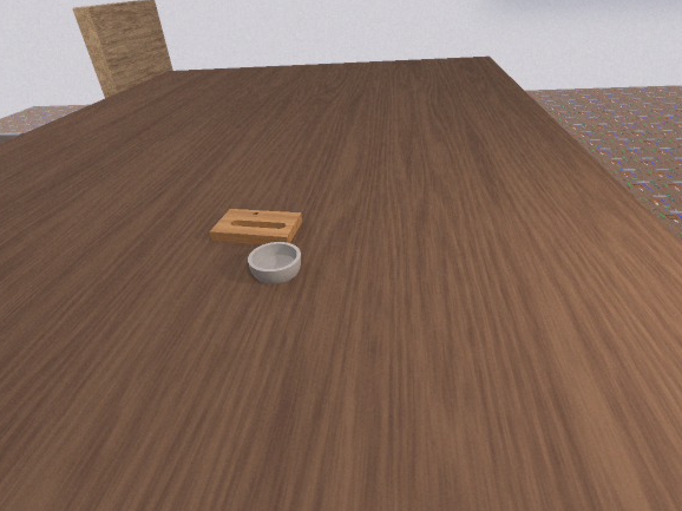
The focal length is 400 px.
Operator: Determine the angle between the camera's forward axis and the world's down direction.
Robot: around 56°
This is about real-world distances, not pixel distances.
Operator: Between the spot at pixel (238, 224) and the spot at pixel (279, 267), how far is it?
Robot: around 10.2 centimetres
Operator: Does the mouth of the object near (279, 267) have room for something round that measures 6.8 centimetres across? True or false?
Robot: false
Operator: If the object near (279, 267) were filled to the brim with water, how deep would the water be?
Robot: around 1.2 centimetres
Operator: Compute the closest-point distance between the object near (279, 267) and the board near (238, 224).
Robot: around 1.7 centimetres
